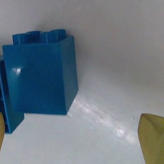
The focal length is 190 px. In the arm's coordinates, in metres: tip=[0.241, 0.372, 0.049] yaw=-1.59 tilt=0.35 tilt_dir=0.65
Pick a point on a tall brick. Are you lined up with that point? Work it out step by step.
Tall brick: at (40, 76)
Going straight down, the gripper lands at: (82, 95)
Gap right in the picture: about -0.016 m
Gap up in the picture: about 0.023 m
Picture right, in the arm's axes = (cos(yaw), sin(yaw)) = (cos(-1.59), sin(-1.59)) = (-0.019, -1.000)
Picture up, in the arm's axes = (-sin(yaw), cos(yaw)) = (1.000, -0.019)
Move = gap right * picture right + gap up * picture up = -0.016 * (-0.019, -1.000) + 0.023 * (1.000, -0.019) = (0.023, 0.016) m
Goal = tip + move = (0.241, 0.372) + (0.023, 0.016) = (0.264, 0.388) m
Length of the move = sqrt(0.023^2 + 0.016^2) = 0.028 m
Lined up (within 0.02 m)? 0.028 >= 0.02, so no
